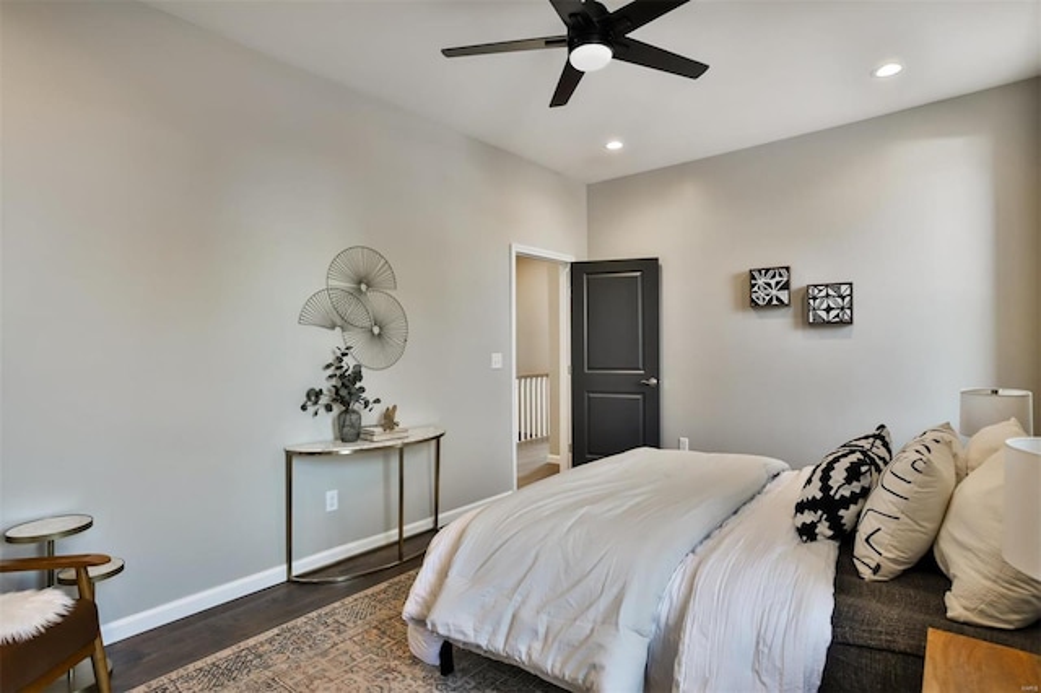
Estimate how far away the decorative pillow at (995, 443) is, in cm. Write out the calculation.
Opposite edges: (963, 460), (1019, 421)
Physical size: about 22.5 cm
Size in pixels = sqrt((1019 - 963)^2 + (460 - 421)^2) = 68 px
Focal length: about 550 px
Depth = focal length * physical size / size in pixels = 550 * 22.5 / 68 = 182.0 cm
